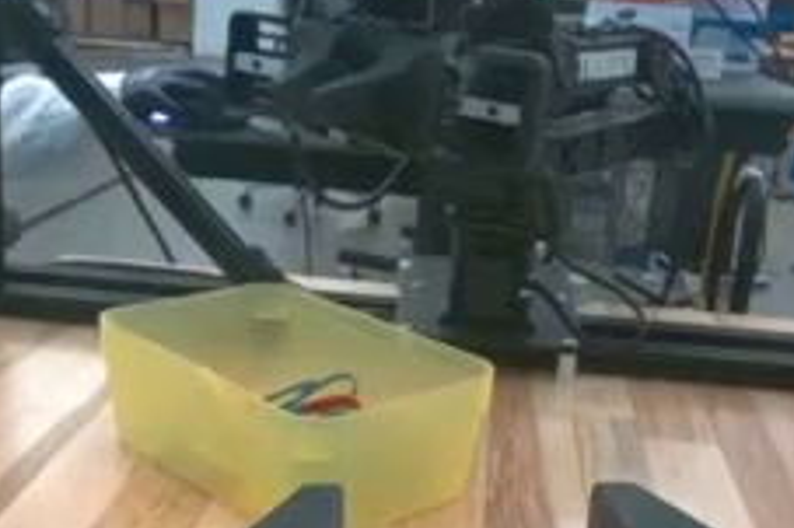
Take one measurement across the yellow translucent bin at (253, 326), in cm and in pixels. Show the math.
Real size: about 19.6 cm
Edges: (102, 337), (466, 473)
Size in pixels = sqrt((466 - 102)^2 + (473 - 337)^2) = 389 px
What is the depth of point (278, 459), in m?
0.501
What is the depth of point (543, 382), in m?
0.739
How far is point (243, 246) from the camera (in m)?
0.758
